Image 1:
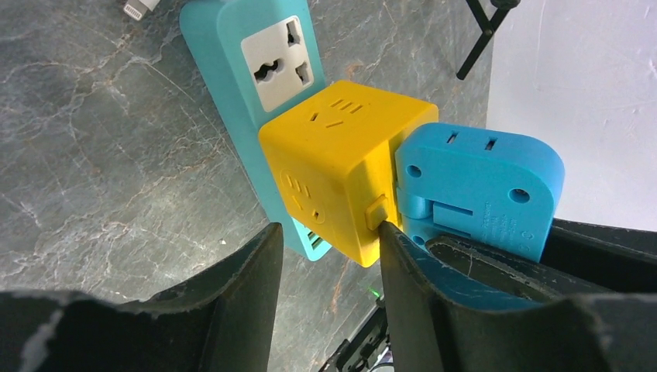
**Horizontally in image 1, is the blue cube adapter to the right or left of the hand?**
right

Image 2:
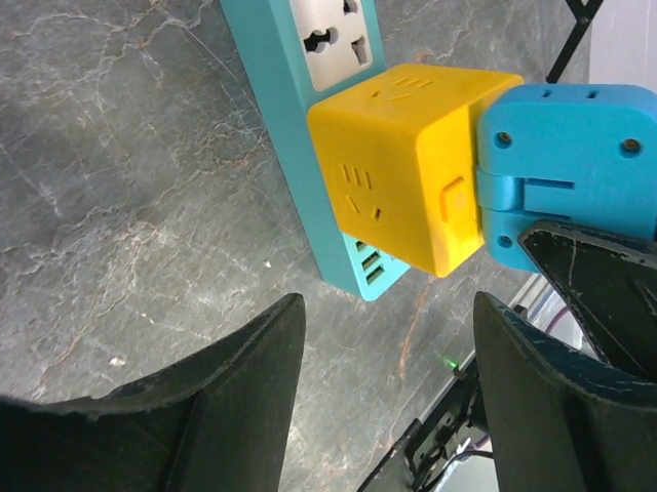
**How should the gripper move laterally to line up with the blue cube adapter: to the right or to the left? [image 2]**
right

